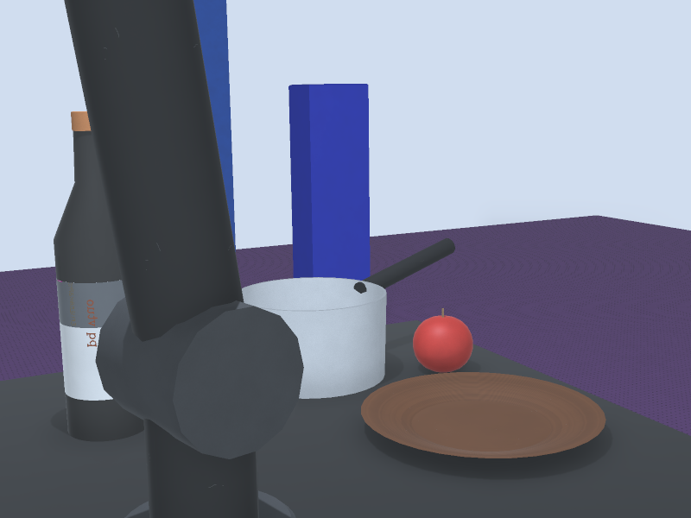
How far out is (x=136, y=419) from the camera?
82.5 cm

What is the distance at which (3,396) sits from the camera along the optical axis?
93.7cm

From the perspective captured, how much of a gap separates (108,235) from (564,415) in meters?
0.456

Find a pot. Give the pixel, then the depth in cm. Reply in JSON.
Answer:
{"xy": [339, 333], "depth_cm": 91.0}

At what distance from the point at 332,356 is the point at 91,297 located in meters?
0.257

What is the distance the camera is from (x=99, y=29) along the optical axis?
18.46 inches

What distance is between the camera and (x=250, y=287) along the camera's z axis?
3.349 ft

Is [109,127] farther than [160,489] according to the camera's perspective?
No

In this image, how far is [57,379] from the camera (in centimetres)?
99.2

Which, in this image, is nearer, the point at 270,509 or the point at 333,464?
the point at 270,509

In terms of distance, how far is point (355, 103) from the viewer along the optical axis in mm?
2701

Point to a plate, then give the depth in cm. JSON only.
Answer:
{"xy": [483, 415], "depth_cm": 85.1}

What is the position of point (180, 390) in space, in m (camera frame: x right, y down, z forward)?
(-0.093, 0.074, 0.494)

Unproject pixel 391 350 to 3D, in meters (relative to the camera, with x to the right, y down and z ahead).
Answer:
(0.057, 0.113, 1.088)

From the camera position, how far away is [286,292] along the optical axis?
1.057 m

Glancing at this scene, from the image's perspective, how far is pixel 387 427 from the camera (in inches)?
31.38

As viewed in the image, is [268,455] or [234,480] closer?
[234,480]

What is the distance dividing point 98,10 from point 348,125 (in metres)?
2.258

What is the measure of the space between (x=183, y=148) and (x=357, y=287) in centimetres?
56.9
